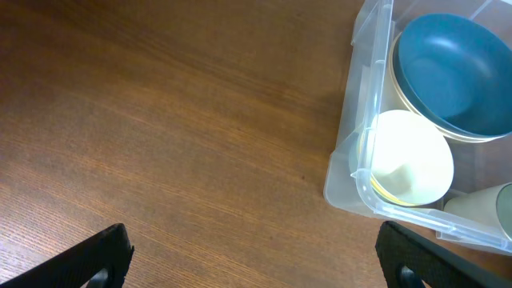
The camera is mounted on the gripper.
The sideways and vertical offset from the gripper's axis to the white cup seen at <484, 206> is 267 mm to the right and 126 mm down.
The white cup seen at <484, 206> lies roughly 341 mm from the fingertips.
